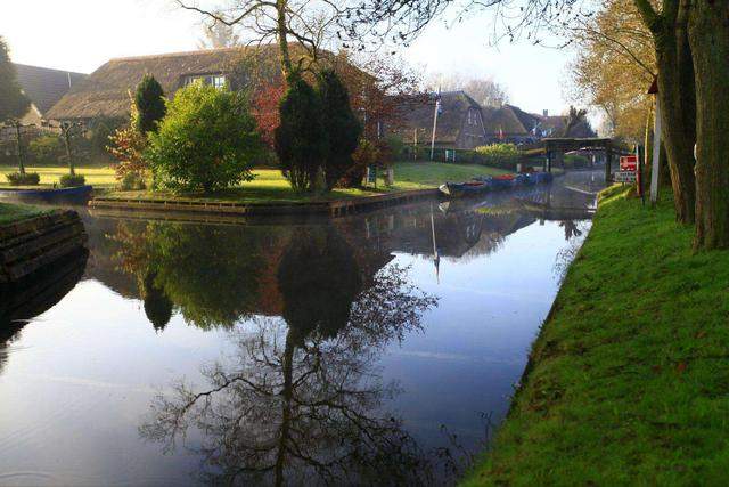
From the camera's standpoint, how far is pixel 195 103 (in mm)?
27875

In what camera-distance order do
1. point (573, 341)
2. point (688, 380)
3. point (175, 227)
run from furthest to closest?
1. point (175, 227)
2. point (573, 341)
3. point (688, 380)

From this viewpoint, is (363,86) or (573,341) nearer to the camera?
(573,341)

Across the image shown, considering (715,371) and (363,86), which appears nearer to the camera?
(715,371)

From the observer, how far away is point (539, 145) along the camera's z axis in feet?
208

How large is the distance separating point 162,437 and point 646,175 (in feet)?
71.7

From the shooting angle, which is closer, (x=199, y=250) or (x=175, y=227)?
(x=199, y=250)

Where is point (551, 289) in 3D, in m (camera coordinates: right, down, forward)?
(3.79, 0.92, 12.39)

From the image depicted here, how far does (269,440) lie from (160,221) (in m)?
19.7

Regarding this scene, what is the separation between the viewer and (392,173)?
122 feet

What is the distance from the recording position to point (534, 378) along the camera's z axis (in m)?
6.28

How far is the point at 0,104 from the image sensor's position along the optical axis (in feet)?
181

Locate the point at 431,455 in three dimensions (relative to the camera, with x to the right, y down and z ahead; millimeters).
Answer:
(610, 1940, 5617)

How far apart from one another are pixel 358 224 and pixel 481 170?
112 feet

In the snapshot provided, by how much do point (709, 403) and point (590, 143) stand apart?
48787mm

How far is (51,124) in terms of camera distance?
2158 inches

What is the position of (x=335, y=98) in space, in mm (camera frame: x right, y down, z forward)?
(-1366, -6802, 28844)

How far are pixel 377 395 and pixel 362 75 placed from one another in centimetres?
2991

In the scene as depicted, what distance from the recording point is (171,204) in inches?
1099

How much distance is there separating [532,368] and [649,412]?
2.45 m

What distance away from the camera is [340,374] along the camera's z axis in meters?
7.71

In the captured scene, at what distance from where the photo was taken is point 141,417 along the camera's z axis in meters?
6.55

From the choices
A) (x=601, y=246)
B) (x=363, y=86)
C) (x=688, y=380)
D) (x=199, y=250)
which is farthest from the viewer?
(x=363, y=86)
